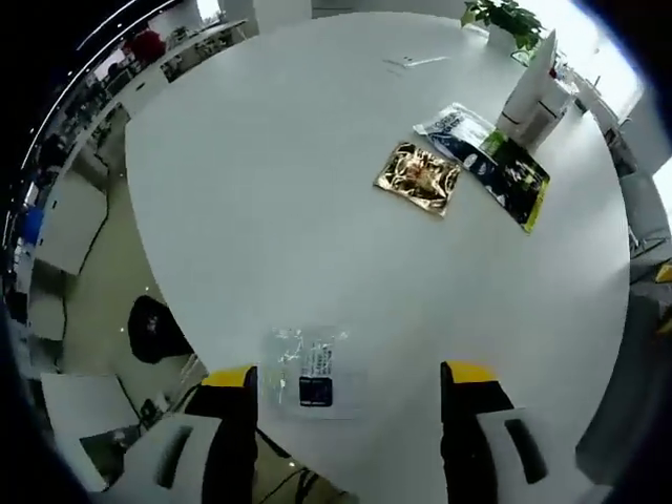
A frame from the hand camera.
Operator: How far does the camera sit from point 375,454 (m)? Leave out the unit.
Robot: 0.113
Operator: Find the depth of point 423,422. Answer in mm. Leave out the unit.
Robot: 118
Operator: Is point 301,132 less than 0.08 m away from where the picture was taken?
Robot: No.
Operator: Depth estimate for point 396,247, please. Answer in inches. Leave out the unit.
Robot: 6.0
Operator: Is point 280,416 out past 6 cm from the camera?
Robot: Yes.
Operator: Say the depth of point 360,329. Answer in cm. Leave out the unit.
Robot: 13.7
